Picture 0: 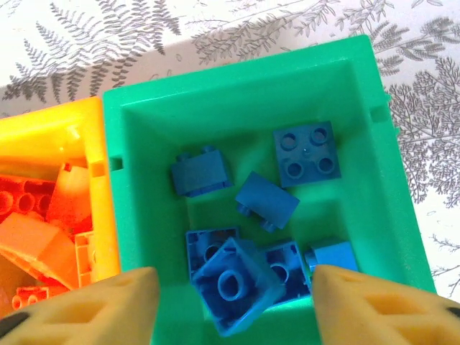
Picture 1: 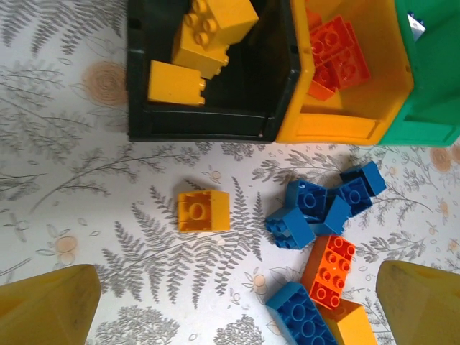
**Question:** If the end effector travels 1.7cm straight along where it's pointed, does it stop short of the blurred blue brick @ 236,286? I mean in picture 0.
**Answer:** Yes.

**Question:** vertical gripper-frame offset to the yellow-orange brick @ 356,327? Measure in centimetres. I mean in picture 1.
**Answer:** Down by 14.8cm.

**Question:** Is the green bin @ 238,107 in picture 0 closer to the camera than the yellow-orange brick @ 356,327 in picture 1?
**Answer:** Yes.

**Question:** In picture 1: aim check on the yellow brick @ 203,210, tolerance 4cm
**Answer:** No.

